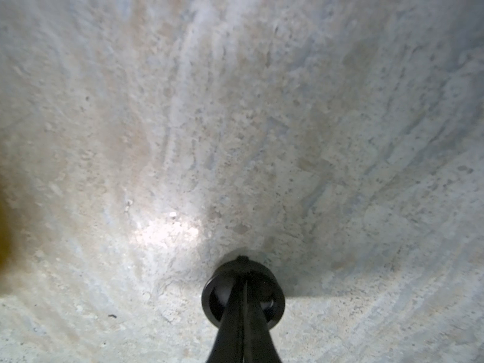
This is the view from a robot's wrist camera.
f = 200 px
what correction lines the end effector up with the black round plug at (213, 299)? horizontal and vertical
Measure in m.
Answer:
0.012 metres to the left, 0.001 metres down.
